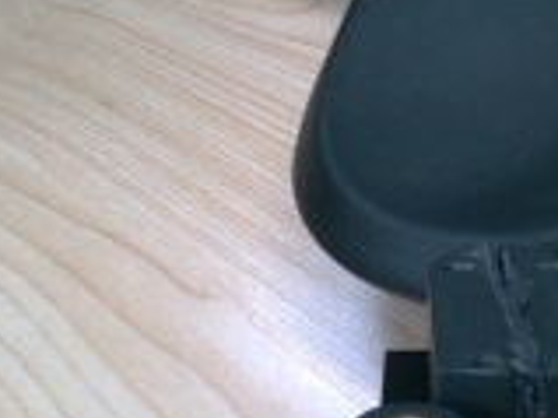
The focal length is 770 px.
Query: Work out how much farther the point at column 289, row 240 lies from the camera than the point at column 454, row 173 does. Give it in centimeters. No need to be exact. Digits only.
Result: 8
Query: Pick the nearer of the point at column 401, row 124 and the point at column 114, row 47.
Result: point at column 401, row 124
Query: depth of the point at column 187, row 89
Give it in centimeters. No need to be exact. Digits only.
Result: 25
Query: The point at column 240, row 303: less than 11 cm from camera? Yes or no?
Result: no
